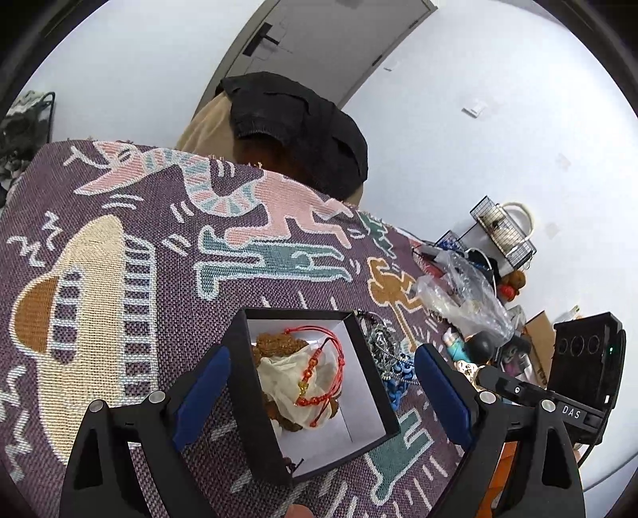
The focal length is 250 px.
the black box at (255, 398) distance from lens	0.13 meters.
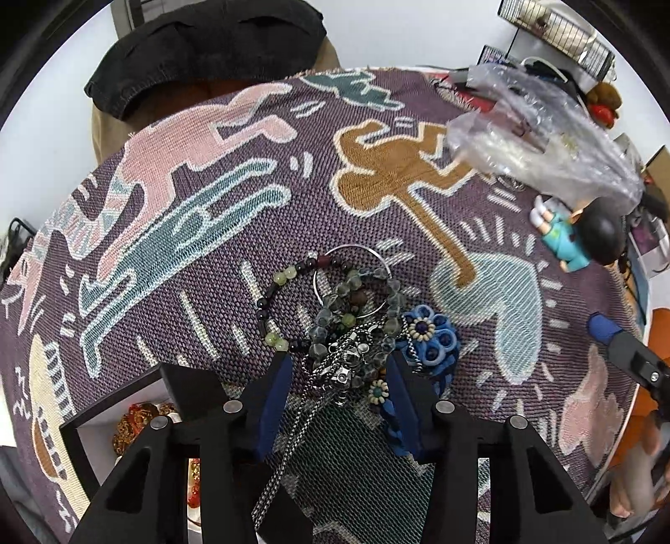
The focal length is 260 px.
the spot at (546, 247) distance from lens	0.19 meters.
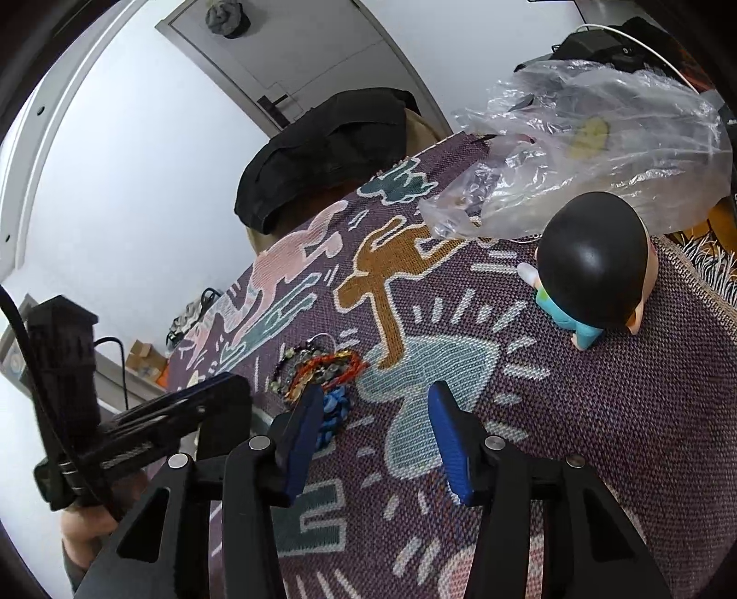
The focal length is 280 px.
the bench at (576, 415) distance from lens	0.12 meters.
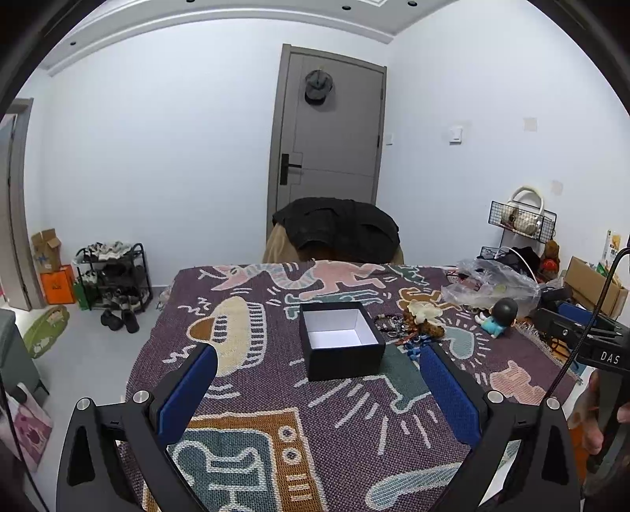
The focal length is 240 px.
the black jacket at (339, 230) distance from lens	0.88 meters.
